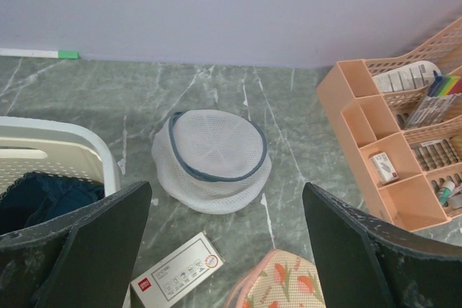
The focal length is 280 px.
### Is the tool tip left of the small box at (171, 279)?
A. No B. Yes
A. No

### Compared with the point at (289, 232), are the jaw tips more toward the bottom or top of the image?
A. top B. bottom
A. top

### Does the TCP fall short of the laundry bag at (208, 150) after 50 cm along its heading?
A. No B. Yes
A. No

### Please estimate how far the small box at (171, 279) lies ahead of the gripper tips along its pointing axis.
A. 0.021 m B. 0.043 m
A. 0.021 m

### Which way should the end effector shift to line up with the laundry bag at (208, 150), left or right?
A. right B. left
B. left

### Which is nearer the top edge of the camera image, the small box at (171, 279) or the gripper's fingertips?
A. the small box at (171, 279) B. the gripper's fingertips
B. the gripper's fingertips

